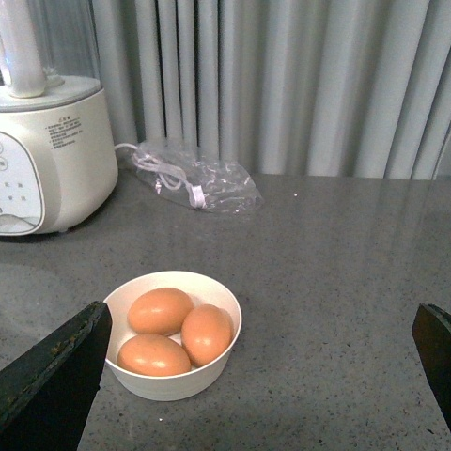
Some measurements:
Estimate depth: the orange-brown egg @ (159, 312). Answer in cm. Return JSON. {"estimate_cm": 32.0}
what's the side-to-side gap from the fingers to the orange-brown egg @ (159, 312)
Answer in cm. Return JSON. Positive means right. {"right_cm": -6.5}
